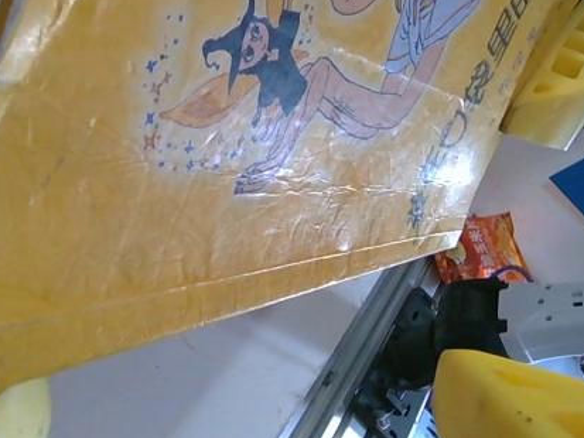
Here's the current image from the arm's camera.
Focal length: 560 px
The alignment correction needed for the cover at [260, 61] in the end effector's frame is 0.3 centimetres right and 4.9 centimetres up.
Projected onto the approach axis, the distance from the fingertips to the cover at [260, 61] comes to 2.0 centimetres.
